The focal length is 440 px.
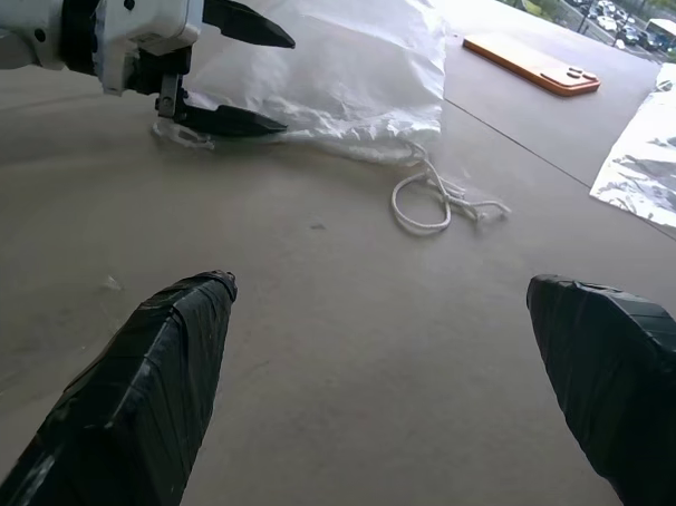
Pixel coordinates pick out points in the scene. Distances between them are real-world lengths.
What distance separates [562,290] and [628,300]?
13mm

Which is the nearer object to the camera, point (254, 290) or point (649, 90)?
point (254, 290)

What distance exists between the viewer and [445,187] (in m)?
0.283

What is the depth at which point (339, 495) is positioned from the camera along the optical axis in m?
0.140

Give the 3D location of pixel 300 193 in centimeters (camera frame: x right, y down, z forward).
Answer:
(-2.2, -3.5, 26.1)

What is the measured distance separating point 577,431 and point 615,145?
0.351 metres

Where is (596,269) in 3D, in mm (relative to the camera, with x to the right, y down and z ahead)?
(145, 9, 246)

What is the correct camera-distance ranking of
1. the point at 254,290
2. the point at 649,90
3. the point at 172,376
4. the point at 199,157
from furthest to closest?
the point at 649,90 > the point at 199,157 > the point at 254,290 > the point at 172,376

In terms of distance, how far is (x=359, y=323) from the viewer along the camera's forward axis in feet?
0.640

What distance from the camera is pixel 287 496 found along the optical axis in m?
0.137

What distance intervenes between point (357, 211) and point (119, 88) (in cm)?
15.4

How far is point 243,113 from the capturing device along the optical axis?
279mm

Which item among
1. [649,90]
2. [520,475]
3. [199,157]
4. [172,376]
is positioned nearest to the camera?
[172,376]

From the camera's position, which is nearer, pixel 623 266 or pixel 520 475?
pixel 520 475

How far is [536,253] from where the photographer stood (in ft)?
0.815

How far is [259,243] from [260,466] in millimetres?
111

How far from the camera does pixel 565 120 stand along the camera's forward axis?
1.279ft

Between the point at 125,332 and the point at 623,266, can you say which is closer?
the point at 125,332

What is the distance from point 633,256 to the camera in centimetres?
25.9

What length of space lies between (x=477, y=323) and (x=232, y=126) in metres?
0.189

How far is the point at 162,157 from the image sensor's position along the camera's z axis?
0.269 meters

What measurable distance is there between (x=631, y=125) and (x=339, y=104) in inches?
10.45

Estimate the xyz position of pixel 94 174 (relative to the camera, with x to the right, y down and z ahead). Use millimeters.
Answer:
(-140, -45, 249)
